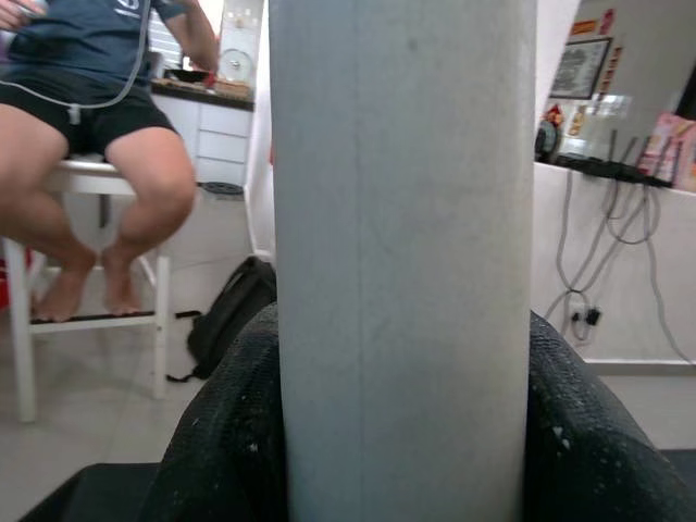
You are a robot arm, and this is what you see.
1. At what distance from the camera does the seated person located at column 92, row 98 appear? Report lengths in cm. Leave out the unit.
97
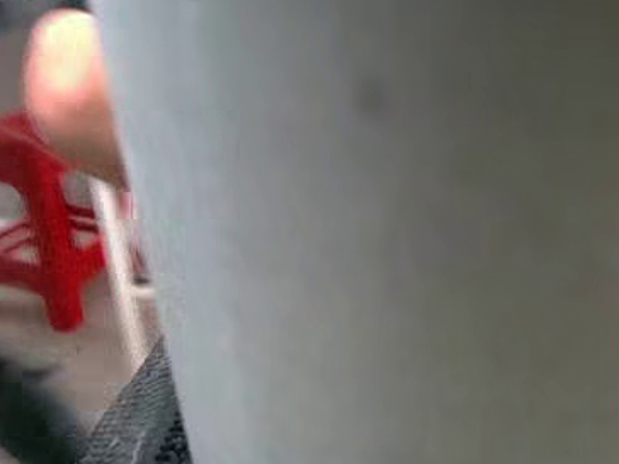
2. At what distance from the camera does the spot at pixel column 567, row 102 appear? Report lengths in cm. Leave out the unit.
4
